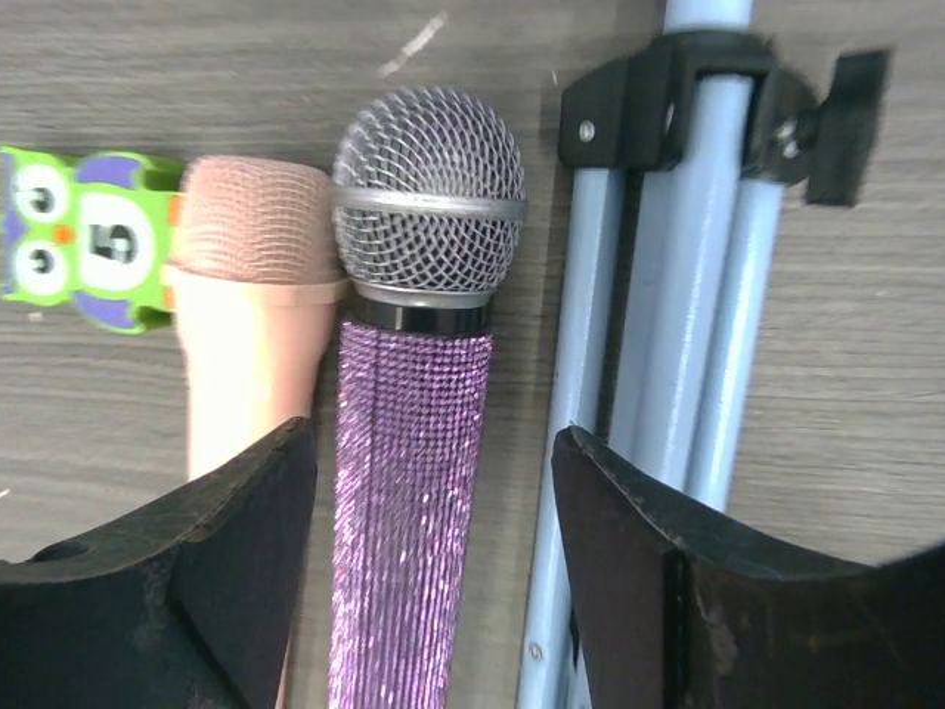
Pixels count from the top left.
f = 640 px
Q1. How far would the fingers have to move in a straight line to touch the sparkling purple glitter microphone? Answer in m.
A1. 0.064

